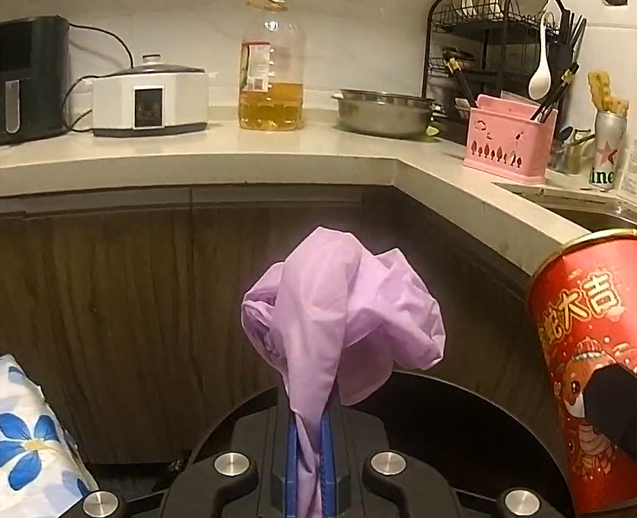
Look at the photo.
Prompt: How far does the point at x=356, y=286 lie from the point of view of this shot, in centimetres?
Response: 10.5 cm

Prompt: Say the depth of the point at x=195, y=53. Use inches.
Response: 41.1 in

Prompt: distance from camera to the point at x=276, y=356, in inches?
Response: 4.2 in

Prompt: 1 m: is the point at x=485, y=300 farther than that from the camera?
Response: no

